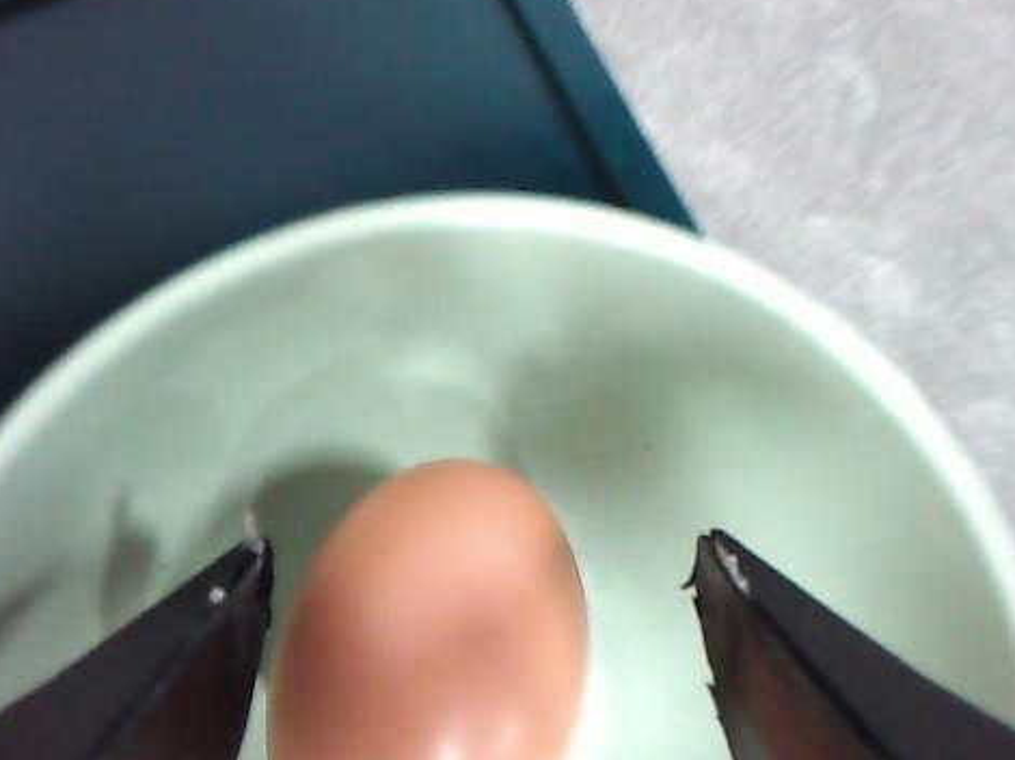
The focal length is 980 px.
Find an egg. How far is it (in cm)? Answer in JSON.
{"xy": [430, 655], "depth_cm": 11.5}
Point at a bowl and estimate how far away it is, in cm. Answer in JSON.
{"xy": [584, 346], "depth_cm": 14.4}
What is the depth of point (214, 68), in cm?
17.3
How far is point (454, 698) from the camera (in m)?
0.113
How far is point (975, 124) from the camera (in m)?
0.205
